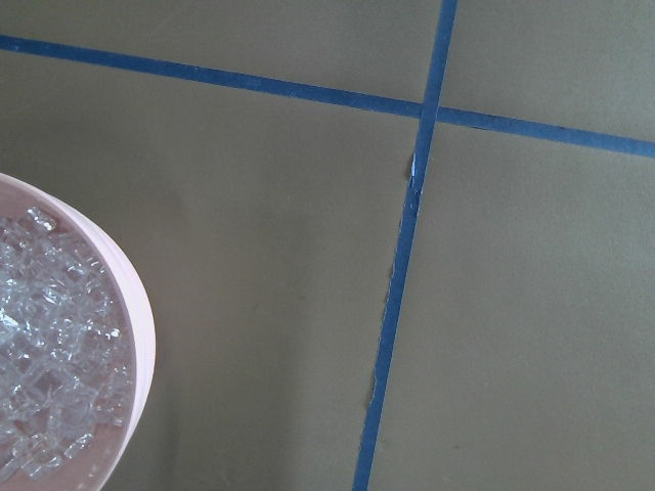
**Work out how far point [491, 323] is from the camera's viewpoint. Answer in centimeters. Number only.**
31.9

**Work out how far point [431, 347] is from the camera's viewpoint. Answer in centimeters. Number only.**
32.1

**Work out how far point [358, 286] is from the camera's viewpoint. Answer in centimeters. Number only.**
32.2

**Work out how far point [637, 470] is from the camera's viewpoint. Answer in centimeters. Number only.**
31.8

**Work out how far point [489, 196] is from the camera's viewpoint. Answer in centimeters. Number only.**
31.7

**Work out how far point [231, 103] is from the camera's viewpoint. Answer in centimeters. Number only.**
32.2

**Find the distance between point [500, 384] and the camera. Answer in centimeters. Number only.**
32.0

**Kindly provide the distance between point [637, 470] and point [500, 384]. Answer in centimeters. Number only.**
10.9

